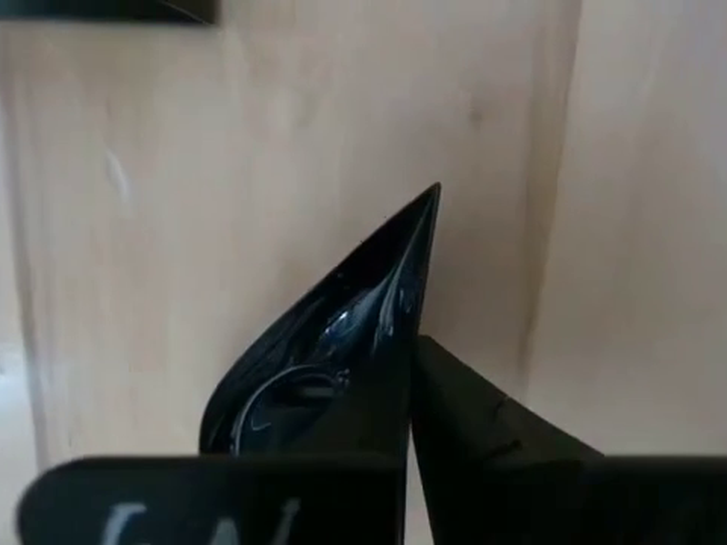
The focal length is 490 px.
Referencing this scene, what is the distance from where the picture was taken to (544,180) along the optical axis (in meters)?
0.103

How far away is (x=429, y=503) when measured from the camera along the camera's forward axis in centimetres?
8.6

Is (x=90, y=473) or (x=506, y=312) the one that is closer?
(x=90, y=473)

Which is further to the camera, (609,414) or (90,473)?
(609,414)

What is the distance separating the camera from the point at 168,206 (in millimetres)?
120

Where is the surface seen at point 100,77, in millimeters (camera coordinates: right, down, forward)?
(-63, -46, 117)

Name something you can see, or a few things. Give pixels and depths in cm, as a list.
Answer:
- leaf-shaped dish (330, 341): 10.7 cm

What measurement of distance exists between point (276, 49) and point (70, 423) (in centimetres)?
11.7

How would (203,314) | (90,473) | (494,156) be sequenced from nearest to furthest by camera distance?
1. (90,473)
2. (494,156)
3. (203,314)

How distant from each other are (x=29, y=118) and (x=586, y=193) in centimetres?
13.4

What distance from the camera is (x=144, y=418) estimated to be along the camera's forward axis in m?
0.134

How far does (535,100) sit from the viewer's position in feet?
0.330

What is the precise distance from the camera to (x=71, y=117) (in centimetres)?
12.0

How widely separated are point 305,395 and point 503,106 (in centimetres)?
7.5

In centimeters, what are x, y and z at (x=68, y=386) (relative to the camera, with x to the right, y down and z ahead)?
(-8.3, 3.2, 13.7)

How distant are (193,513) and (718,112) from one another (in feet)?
0.369

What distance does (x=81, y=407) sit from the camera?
0.452 feet

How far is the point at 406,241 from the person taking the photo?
0.351 ft
